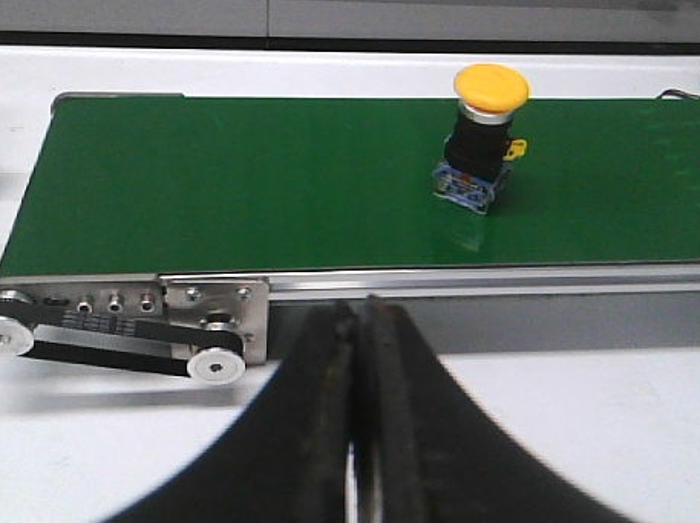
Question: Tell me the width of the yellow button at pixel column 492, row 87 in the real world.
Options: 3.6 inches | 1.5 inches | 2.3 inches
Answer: 1.5 inches

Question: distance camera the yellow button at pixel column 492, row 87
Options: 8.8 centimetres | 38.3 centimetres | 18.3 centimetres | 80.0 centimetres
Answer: 38.3 centimetres

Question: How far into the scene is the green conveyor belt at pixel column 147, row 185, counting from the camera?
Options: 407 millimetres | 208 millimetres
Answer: 407 millimetres

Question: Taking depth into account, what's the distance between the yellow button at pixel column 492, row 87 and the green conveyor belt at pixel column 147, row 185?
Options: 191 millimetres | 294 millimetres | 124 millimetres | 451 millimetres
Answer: 191 millimetres

